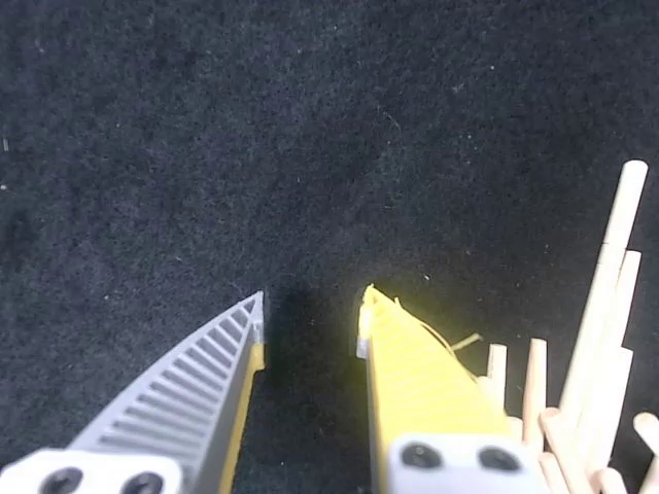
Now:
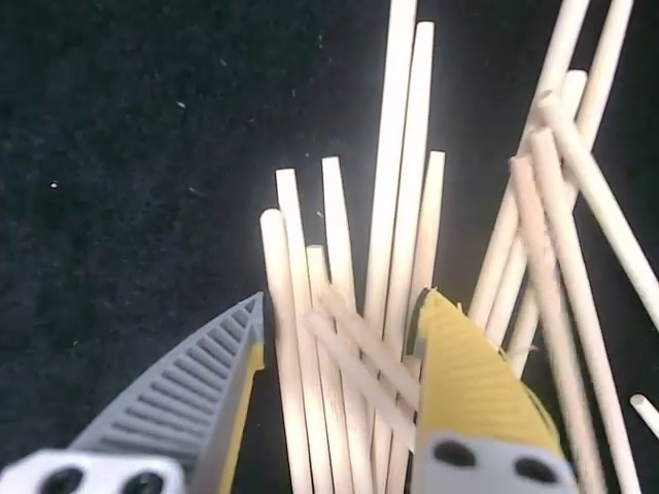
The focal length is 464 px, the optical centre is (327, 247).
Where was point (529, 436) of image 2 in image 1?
on the gripper
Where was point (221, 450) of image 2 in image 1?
on the gripper
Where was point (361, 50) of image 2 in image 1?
[572, 259]
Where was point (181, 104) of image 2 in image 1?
[424, 274]
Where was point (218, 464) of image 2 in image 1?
on the gripper
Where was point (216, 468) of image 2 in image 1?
on the gripper
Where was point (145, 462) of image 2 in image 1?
on the gripper
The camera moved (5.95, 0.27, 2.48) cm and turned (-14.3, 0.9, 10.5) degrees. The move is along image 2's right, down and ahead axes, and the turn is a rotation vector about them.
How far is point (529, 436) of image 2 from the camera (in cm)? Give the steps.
In image 1: it moves with the camera, so can't triangulate
Depth ~ 8.1 cm
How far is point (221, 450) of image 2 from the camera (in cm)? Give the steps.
In image 1: it moves with the camera, so can't triangulate
Depth ~ 8.8 cm
